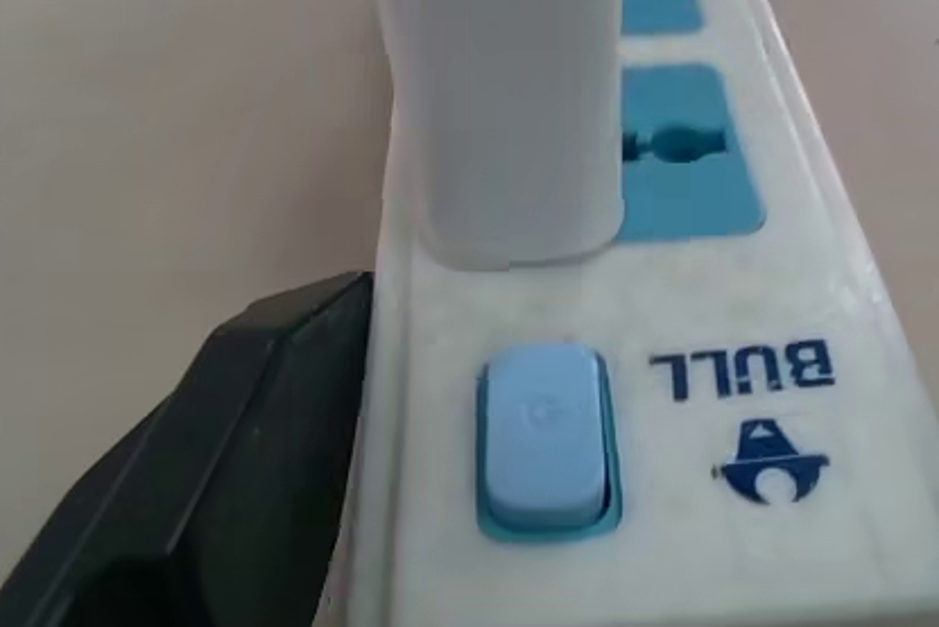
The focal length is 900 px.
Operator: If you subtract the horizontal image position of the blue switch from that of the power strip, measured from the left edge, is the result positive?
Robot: Yes.
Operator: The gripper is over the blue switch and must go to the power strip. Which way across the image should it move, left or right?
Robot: Right.
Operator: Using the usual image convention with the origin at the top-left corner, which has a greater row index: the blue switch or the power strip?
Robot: The power strip.
